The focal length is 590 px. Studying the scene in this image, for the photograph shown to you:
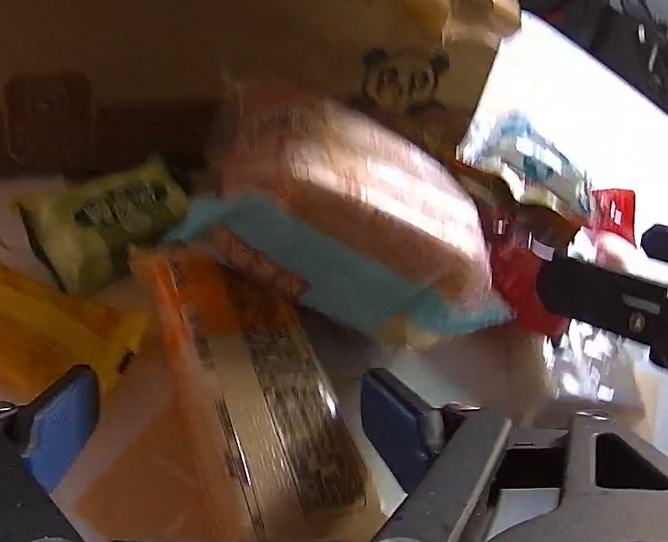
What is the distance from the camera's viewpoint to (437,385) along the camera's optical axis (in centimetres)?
20.6

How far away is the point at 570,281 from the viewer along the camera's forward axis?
0.569 ft

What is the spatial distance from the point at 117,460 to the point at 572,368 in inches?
6.13

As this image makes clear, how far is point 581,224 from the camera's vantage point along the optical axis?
0.245 metres

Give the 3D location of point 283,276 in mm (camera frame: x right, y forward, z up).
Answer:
(-14, 167, -2)

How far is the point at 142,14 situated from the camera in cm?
19.5

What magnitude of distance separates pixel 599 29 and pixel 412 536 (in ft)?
5.488

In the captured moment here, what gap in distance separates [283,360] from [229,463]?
0.032m

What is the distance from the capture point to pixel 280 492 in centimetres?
12.2

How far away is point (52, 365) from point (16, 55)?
11.6 centimetres

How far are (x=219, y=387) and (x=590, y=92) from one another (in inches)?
17.90

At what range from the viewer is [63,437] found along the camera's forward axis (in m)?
0.104

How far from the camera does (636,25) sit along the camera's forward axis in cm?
114.0

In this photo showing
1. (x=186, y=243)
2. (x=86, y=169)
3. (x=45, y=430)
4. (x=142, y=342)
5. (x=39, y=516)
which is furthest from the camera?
(x=86, y=169)

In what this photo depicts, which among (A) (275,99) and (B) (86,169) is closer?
(A) (275,99)

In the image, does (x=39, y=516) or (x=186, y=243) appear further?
(x=186, y=243)

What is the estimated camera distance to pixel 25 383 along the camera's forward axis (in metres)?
0.159

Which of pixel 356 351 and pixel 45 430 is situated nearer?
pixel 45 430

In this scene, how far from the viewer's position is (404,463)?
4.42 inches

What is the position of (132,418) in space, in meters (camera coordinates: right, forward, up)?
(-0.059, 0.167, -0.045)

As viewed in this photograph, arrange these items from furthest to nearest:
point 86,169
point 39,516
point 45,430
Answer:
point 86,169 → point 45,430 → point 39,516

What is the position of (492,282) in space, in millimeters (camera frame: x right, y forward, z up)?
(61, 221, -5)

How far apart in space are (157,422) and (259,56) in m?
0.146
